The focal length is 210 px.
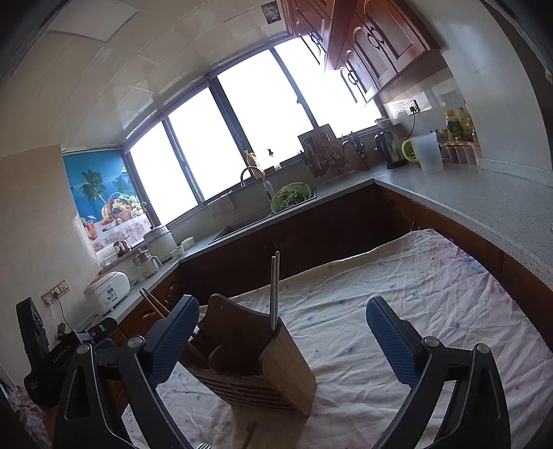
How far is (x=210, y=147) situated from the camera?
1.888 meters

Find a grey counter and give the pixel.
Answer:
(484, 204)

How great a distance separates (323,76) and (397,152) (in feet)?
3.627

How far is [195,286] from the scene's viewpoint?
4.936 feet

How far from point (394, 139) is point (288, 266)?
103.2 centimetres

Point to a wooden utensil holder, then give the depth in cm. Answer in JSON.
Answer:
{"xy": [263, 363], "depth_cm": 17.6}

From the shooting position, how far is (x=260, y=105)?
66.34 inches

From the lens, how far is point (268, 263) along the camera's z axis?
1355 mm

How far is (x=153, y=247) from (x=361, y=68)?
6.842 feet

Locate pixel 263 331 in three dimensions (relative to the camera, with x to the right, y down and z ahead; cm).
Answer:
(-2.1, 11.0, 23.2)

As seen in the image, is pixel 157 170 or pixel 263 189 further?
pixel 157 170

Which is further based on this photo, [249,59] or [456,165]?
[249,59]

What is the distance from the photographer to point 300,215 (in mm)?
1214

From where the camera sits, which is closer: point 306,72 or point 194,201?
point 306,72

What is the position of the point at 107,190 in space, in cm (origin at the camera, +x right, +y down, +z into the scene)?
(-177.7, -47.3, 160.4)

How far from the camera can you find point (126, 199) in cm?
184.3

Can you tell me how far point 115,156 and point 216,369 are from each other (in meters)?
2.662

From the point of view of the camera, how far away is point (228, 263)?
139.4 centimetres

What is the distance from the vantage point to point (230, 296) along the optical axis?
1488 millimetres
